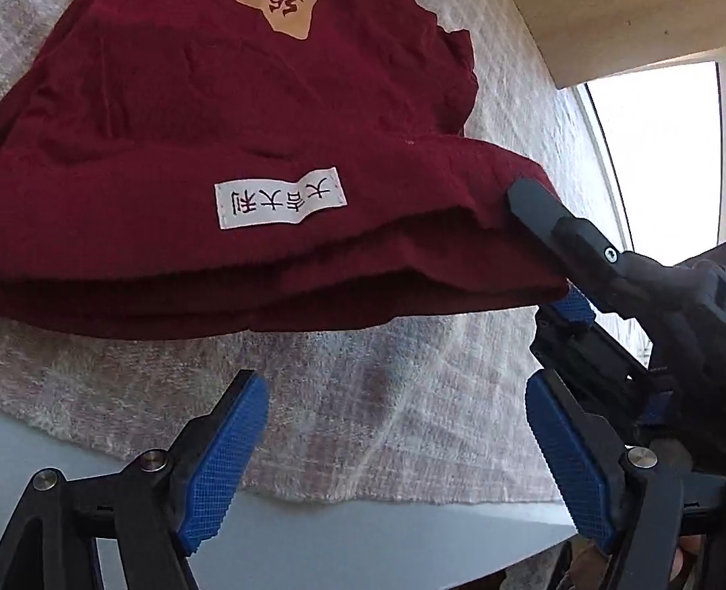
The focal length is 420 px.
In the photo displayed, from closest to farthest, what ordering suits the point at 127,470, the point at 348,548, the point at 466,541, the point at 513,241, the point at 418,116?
the point at 127,470
the point at 513,241
the point at 348,548
the point at 418,116
the point at 466,541

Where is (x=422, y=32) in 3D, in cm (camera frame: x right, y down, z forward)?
(3.4, -15.9, 21.5)

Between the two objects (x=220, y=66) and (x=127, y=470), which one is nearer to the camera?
(x=127, y=470)

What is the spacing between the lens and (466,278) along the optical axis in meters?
0.129

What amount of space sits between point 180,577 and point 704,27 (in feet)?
2.290

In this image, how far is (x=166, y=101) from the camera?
115mm

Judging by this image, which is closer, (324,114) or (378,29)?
(324,114)

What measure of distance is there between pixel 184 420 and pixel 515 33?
1.672ft

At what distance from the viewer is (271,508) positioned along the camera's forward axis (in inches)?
5.95

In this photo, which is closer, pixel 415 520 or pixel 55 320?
pixel 55 320

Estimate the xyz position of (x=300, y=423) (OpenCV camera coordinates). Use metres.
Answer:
(-0.027, 0.054, 0.167)

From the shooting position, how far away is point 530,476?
0.357m

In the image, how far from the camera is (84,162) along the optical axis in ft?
0.309

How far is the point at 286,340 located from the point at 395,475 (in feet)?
0.342

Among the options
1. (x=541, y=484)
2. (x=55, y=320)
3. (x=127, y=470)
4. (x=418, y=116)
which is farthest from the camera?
(x=541, y=484)

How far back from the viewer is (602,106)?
0.705m

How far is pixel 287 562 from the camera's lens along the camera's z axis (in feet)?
0.492

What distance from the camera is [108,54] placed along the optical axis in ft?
0.321

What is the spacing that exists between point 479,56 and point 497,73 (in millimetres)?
39

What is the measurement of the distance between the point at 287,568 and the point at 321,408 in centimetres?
7.6

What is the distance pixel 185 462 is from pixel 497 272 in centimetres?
10.7

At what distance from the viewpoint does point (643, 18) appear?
372mm

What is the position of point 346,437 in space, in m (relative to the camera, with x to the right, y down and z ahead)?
(-0.009, 0.066, 0.186)
